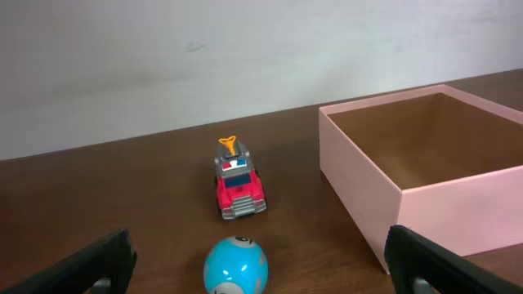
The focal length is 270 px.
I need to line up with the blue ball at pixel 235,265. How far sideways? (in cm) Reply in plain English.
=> To line the gripper up with the blue ball at pixel 235,265, it needs to move 2.2 centimetres left.
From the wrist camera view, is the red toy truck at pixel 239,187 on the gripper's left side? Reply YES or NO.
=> YES.
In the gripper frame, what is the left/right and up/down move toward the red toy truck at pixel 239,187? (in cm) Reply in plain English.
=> The alignment correction needed for the red toy truck at pixel 239,187 in the gripper's own frame is 2.9 centimetres left and 12.0 centimetres down.
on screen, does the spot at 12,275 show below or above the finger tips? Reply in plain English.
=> The spot at 12,275 appears below the finger tips in the image.
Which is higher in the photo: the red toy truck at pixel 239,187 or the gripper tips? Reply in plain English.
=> In the photo, the red toy truck at pixel 239,187 appears higher than the gripper tips.
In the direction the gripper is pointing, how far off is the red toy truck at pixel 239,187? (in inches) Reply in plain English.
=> Along the tool axis, the red toy truck at pixel 239,187 sits beyond the tool tip by 8.2 inches.
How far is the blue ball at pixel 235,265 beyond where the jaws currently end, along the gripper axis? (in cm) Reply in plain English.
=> In the pointing direction, the distance still to close between the jaws and the blue ball at pixel 235,265 is 8.8 centimetres.
